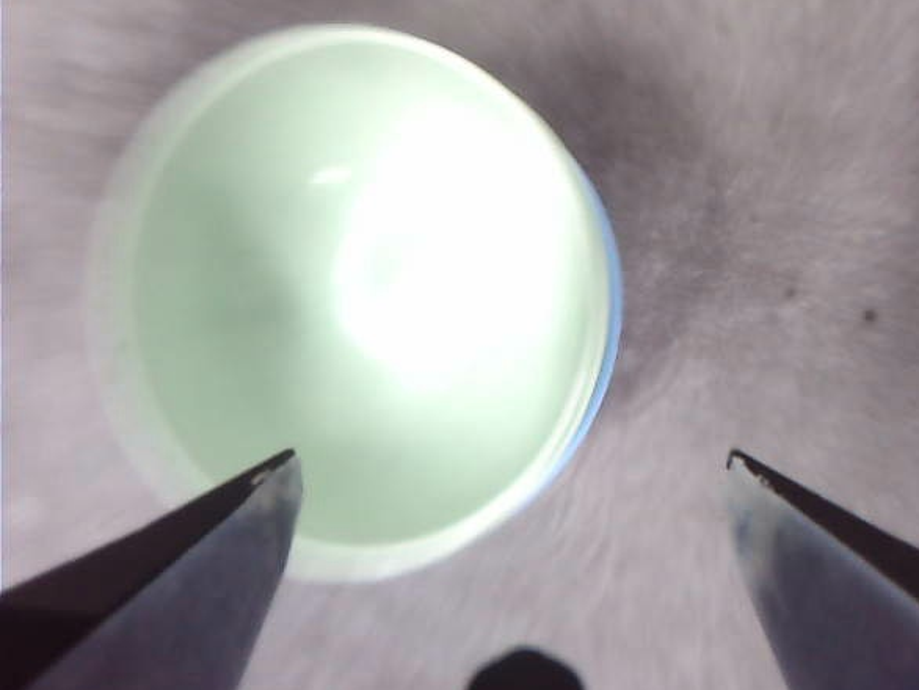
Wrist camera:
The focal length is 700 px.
How deep is the green bowl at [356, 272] relative to the fingertips, in the gripper's pointing direction, in metres? Leave out the unit.
=> 0.134
Where's the green bowl relative to the claw, left or right?
=> left
